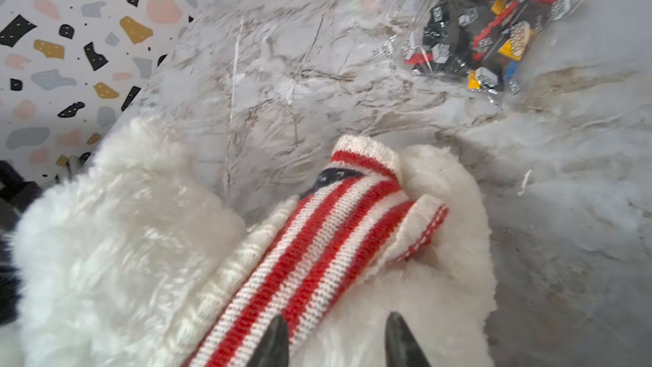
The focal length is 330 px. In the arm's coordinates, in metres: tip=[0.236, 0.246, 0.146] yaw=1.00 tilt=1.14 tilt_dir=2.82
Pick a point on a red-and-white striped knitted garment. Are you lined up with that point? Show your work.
Red-and-white striped knitted garment: at (358, 226)
Going straight down, the gripper lands at: (442, 358)
Offset right in the picture ≈ -0.005 m
Offset up in the picture ≈ 0.042 m
Picture right, in the arm's axes = (cos(yaw), sin(yaw)) = (cos(1.00), sin(1.00)) = (0.540, 0.841)
Picture up, in the arm's axes = (-sin(yaw), cos(yaw)) = (-0.841, 0.540)
Move = offset right * picture right + offset up * picture up = -0.005 * (0.540, 0.841) + 0.042 * (-0.841, 0.540) = (-0.038, 0.018) m
New position = tip + move = (0.236, 0.246) + (-0.038, 0.018) = (0.198, 0.264) m
Distance to move = sqrt((-0.038)^2 + 0.018^2) = 0.042 m
Lined up (within 0.02 m)? 0.042 >= 0.02, so no
